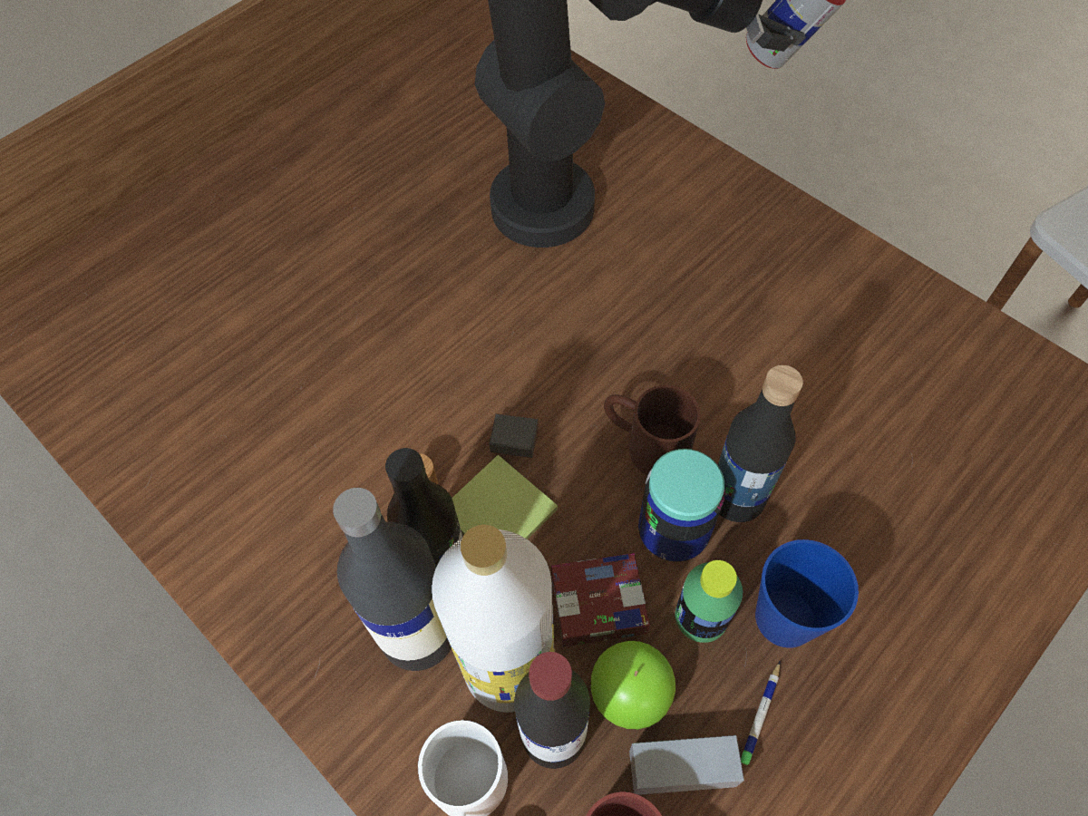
> Answer this for the image: the bottle at pixel 494,610 closer to the camera than the block at pixel 513,435? Return a boolean.
True
> Find the distance between the block at pixel 513,435 and the spot at 1060,188.
170.2cm.
> Say which is nearer to the lens: the spot at 131,556 or the mug at pixel 658,419.
The mug at pixel 658,419.
> Of the spot at 12,129 and the spot at 943,316, which one is farther from the camera?
The spot at 12,129.
